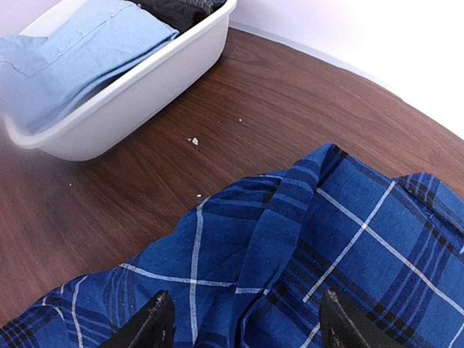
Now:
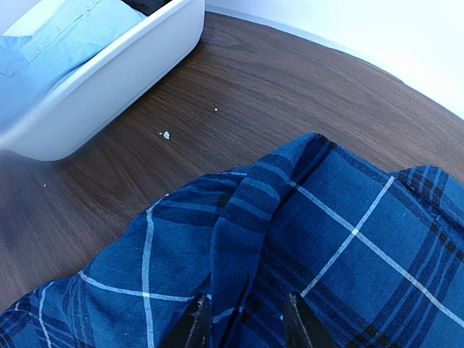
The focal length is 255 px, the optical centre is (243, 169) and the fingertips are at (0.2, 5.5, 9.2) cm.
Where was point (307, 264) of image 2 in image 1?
[325, 253]
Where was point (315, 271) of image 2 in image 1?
[332, 259]
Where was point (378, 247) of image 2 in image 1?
[383, 238]
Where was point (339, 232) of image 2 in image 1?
[352, 226]
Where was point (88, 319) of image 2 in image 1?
[134, 307]
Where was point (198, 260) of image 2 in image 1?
[242, 250]
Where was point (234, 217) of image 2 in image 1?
[279, 210]
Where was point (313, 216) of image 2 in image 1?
[330, 213]
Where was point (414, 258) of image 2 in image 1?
[412, 248]
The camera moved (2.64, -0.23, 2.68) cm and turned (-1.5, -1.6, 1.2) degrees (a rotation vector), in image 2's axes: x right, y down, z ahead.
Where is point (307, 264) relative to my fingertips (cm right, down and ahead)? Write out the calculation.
In image 1: (325, 253)
Lens distortion: too large to triangulate
Estimated depth: about 14.3 cm
Right of the camera: about 3.9 cm
Down from the camera: about 5.7 cm
Offset = (right, down, depth) - fingertips = (3.9, 5.7, 14.3) - (0.2, 5.5, 9.2) = (3.7, 0.2, 5.1) cm
Would closing now pinch that exact spot? no
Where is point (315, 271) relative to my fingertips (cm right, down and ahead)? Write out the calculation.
In image 1: (332, 259)
Lens distortion: too large to triangulate
Estimated depth: about 14.0 cm
Right of the camera: about 4.3 cm
Down from the camera: about 6.1 cm
Offset = (right, down, depth) - fingertips = (4.3, 6.1, 14.0) - (0.2, 5.5, 9.2) = (4.1, 0.6, 4.8) cm
Would closing now pinch that exact spot? no
